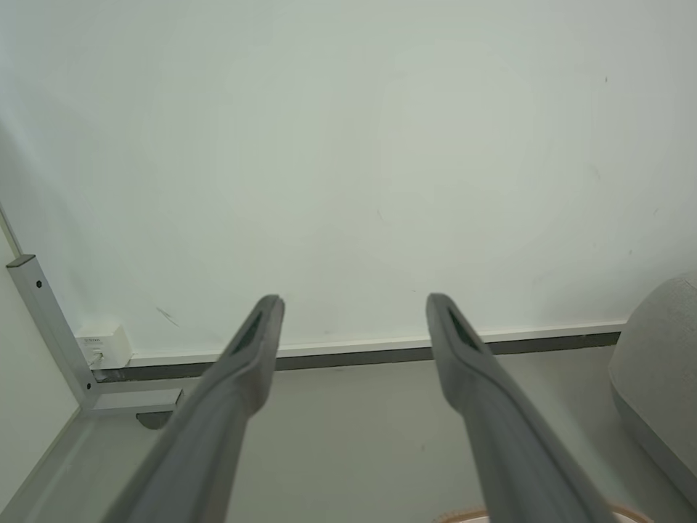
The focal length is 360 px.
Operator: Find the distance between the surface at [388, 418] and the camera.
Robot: 70.1 centimeters
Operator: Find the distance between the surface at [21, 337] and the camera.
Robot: 53.3 centimeters
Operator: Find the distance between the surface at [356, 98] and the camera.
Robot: 60.8 centimeters
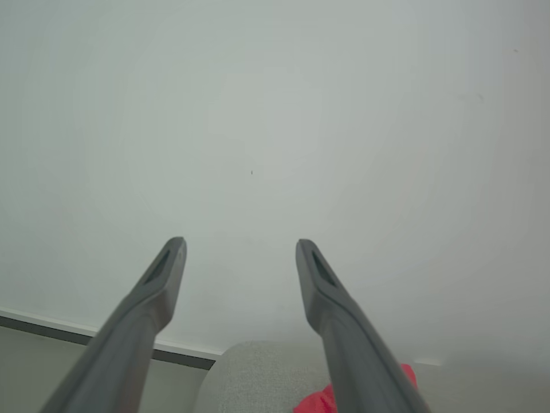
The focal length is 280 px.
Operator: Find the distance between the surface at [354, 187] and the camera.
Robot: 65.4 centimeters
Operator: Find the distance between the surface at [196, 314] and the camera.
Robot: 72.6 centimeters
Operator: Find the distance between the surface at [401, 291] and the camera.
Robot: 73.0 centimeters
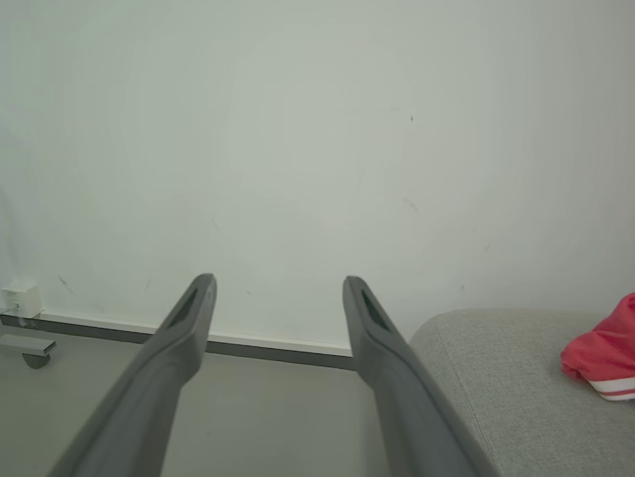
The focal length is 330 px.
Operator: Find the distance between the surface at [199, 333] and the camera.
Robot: 8.3 centimeters
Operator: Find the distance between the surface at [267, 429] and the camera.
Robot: 63.6 centimeters
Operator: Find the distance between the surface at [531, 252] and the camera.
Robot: 68.6 centimeters
